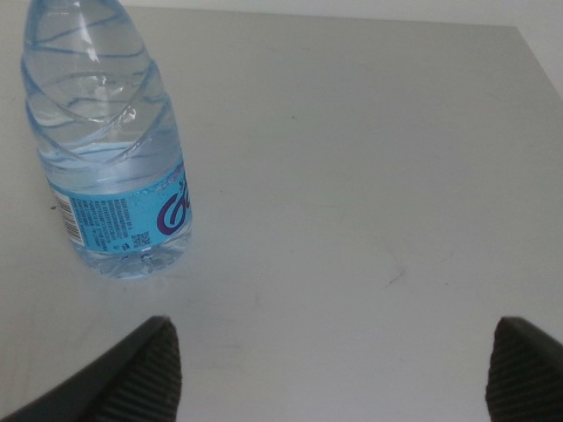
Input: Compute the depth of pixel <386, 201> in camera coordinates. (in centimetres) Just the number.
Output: 34.7
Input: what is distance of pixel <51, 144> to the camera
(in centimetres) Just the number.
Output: 23.4
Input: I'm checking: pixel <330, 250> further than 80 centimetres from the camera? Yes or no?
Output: No.
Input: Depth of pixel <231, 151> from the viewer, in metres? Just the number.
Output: 0.386
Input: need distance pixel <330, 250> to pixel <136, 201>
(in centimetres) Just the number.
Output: 11.6
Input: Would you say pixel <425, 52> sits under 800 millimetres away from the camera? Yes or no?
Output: Yes.
